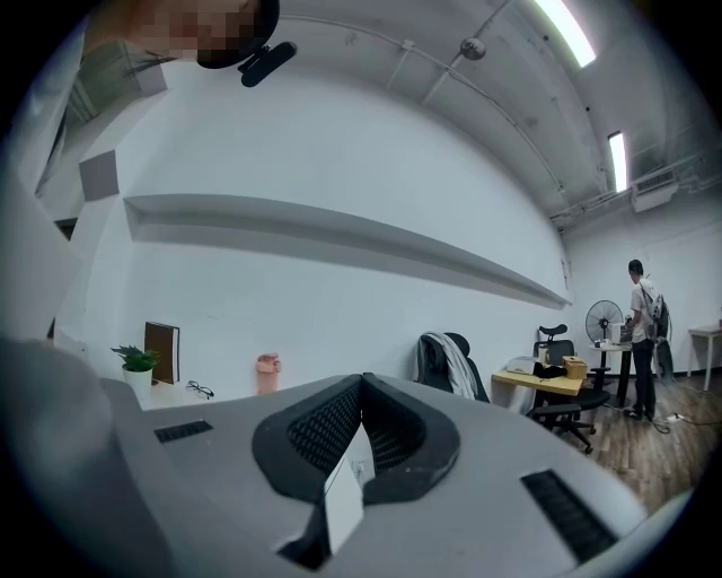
Query: Report the depth value at pixel (474, 155). No need to be exact. Write numbers in words.
Result: One hundred fifteen centimetres.
Query: Report the depth value at pixel (369, 334). No need to be exact. Write numbers in words.
Result: Seventy-three centimetres.
Query: Report the depth value at pixel (308, 134). No need to be exact. Write numbers in words.
Result: Sixty-two centimetres.
Query: Report the depth value at pixel (360, 366). No need to be exact. Write numbers in words.
Result: Seventy centimetres.
Query: Report the depth value at pixel (419, 364). No need to be exact. Write numbers in words.
Result: Seventy-one centimetres.
Query: Report the depth value at pixel (369, 283). No need to be exact. Write numbers in words.
Result: Seventy-seven centimetres.
Query: how far pixel (369, 283) from pixel (369, 334)
No need to be exact. Write numbers in words.
Result: Twenty-three centimetres.
Query: Estimate the real-world distance between pixel (474, 155) and pixel (360, 366). No need to be exact. Write numbers in words.
Result: One hundred ninety-one centimetres.
